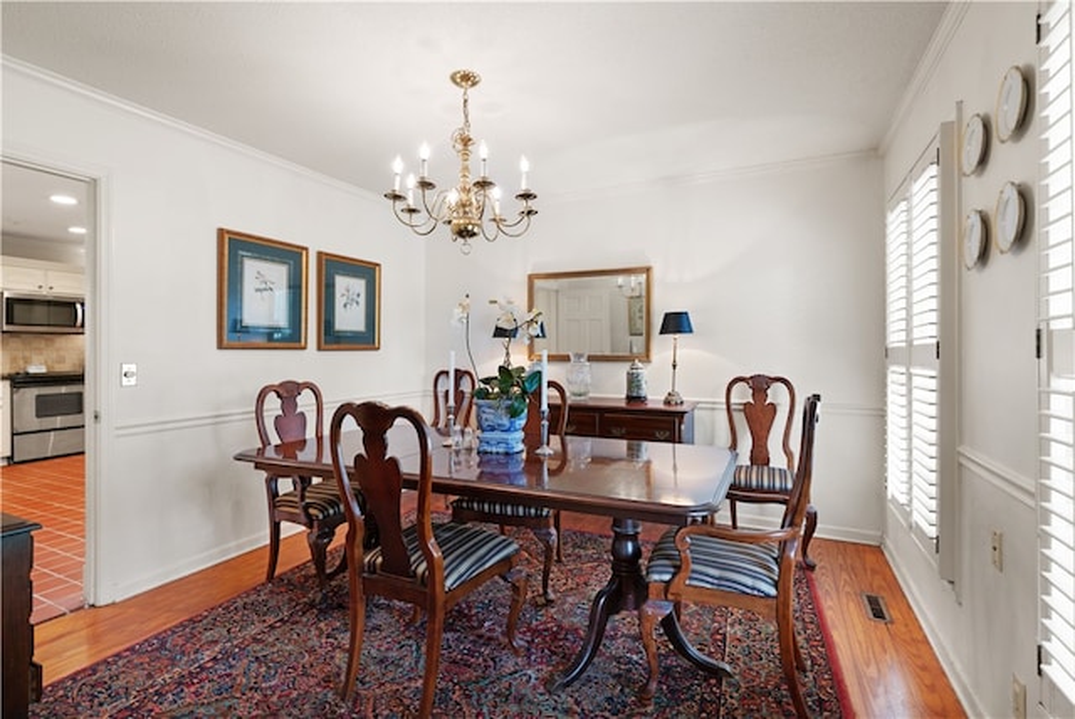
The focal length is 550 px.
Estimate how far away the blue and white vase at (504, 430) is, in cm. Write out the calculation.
Edge pixels: (498, 400), (498, 454)
Physical size ≈ 23.7 cm
Size in pixels = 454 − 400 = 54 px
Distance from the camera = focal length × physical size ÷ size in pixels = 550 × 23.7 ÷ 54 = 241.4 cm
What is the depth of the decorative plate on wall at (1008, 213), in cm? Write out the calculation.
Edge pixels: (1014, 181), (1005, 253)
Physical size ≈ 20.6 cm
Size in pixels = √((1014 − 1005)² + (253 − 181)²) = 73 px
Distance from the camera = focal length × physical size ÷ size in pixels = 550 × 20.6 ÷ 73 = 155.2 cm
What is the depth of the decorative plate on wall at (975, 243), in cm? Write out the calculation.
Edge pixels: (975, 209), (975, 268)
Physical size ≈ 19.8 cm
Size in pixels = 268 − 209 = 59 px
Distance from the camera = focal length × physical size ÷ size in pixels = 550 × 19.8 ÷ 59 = 184.6 cm
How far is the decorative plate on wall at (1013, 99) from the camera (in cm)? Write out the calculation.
Edge pixels: (1017, 65), (1009, 141)
Physical size ≈ 21.2 cm
Size in pixels = √((1017 − 1009)² + (141 − 65)²) = 76 px
Distance from the camera = focal length × physical size ÷ size in pixels = 550 × 21.2 ÷ 76 = 153.4 cm
